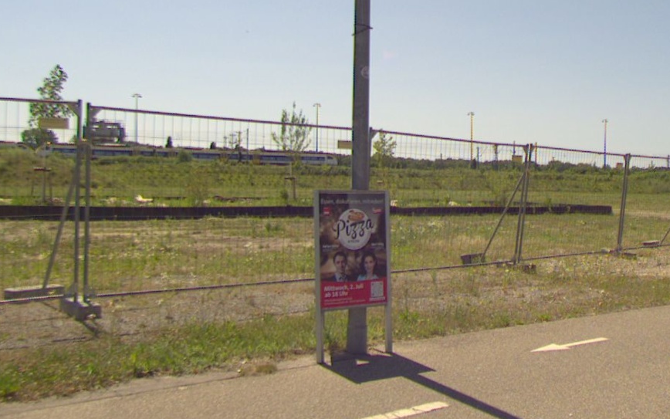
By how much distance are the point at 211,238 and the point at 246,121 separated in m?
12.8

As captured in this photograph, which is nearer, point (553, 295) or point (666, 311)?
point (666, 311)

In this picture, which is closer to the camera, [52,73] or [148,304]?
[148,304]

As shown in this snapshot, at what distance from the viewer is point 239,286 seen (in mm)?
9793

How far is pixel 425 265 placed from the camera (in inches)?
518

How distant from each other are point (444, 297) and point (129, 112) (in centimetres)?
405

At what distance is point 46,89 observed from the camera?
33.4 m

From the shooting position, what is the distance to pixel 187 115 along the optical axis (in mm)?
8402

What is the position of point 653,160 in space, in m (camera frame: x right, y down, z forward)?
(6.46, -0.95, 14.90)

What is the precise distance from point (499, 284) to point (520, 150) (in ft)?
7.92

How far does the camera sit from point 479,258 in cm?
1301

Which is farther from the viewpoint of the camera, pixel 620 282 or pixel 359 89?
pixel 620 282

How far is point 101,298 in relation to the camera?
7.96 metres

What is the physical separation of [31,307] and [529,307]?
5.21m

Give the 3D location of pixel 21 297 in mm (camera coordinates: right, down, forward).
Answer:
(-3270, 891, 8558)

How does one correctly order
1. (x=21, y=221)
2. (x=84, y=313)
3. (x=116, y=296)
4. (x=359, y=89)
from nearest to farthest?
(x=359, y=89) → (x=84, y=313) → (x=116, y=296) → (x=21, y=221)

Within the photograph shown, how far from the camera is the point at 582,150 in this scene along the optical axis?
13298 mm

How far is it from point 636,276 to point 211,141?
6.57m

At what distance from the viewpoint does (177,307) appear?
27.1 feet

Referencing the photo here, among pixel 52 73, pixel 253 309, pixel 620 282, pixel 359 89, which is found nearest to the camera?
pixel 359 89

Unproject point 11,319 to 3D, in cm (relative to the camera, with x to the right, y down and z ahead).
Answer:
(-301, 100, 765)

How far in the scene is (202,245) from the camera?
737 inches

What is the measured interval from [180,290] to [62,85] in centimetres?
2749
